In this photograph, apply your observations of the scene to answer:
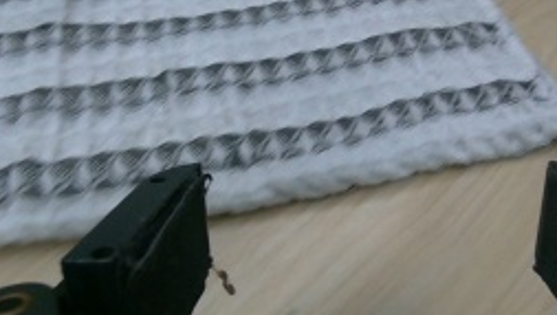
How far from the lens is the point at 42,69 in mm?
192

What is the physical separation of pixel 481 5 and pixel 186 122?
13.7cm

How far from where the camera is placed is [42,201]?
0.516 ft

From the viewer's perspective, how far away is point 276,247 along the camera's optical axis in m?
0.143

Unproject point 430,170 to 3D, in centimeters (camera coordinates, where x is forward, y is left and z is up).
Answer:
(15.5, -5.1, -0.4)

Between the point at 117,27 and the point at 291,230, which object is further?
the point at 117,27

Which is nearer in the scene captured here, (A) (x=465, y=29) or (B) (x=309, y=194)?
(B) (x=309, y=194)

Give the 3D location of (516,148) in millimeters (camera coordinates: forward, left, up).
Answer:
(156, -82, 3)

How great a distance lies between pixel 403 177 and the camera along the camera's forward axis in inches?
6.05

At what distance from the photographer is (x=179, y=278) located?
0.281 ft

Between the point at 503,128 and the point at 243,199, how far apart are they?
0.305 ft

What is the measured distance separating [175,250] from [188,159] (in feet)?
0.263

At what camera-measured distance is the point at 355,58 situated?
186 mm

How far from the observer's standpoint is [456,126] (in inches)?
6.40

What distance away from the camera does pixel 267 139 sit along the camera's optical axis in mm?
165

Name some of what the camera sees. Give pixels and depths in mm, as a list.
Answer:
- cloth (201, 80): 183 mm

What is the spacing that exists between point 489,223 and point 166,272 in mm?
104
